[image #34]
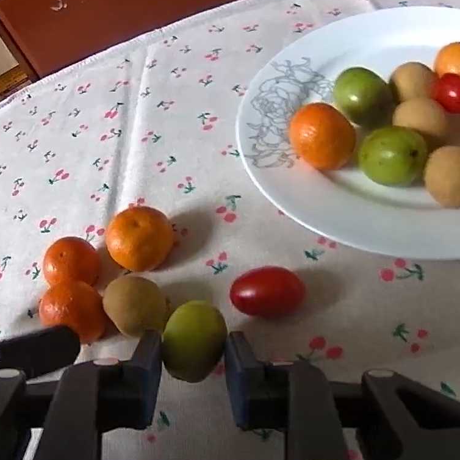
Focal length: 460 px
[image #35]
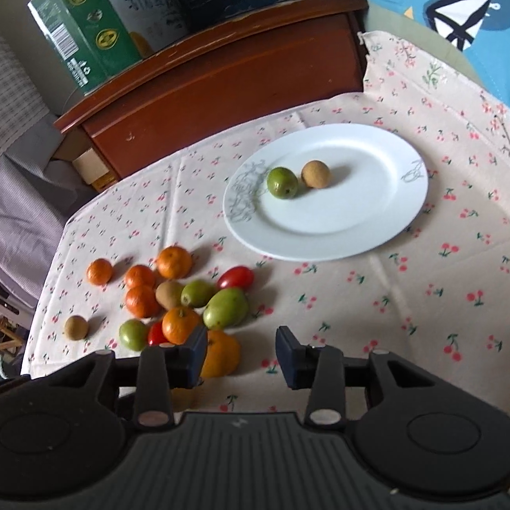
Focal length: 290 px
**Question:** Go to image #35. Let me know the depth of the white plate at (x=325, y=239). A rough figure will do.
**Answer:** Maybe 9 inches.

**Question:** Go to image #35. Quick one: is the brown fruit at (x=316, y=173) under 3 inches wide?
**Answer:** yep

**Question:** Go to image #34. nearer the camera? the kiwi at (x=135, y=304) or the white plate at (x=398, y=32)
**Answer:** The kiwi.

